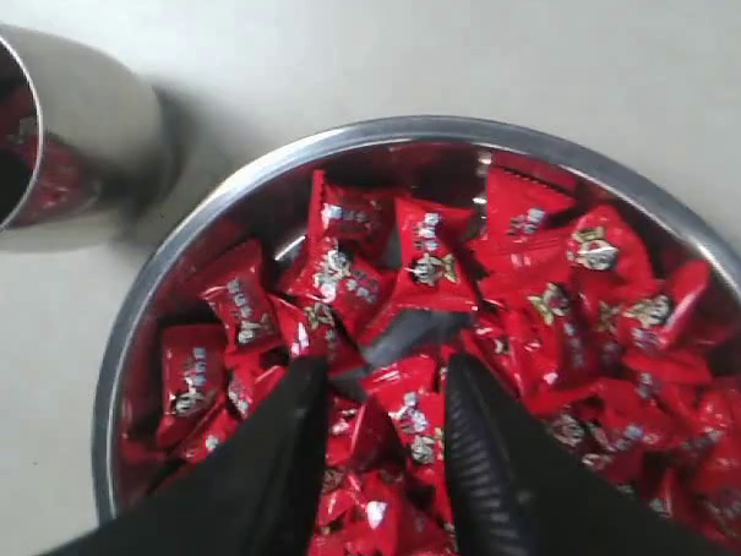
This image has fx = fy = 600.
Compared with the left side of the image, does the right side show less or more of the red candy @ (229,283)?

less

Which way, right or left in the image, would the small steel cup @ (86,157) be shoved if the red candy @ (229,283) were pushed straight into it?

left

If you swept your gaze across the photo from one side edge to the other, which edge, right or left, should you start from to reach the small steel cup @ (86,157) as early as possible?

left

